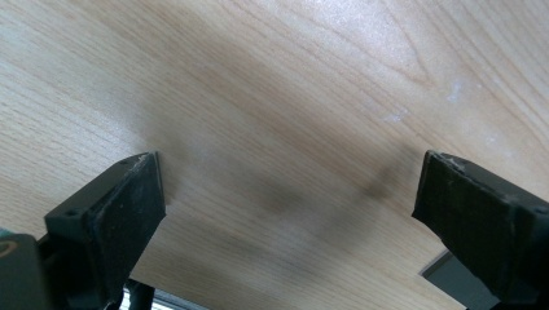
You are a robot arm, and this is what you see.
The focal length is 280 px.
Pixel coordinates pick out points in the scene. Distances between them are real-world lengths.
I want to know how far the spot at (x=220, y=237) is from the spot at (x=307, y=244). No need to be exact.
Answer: About 3cm, straight-line.
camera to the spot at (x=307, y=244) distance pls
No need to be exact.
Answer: 11cm.
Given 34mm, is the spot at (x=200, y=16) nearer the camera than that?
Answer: nope
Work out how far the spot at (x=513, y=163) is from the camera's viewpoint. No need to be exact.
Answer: About 10cm from the camera.
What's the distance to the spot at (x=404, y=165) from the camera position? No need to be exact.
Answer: Maybe 10cm.
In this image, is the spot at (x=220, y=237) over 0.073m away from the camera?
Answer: yep
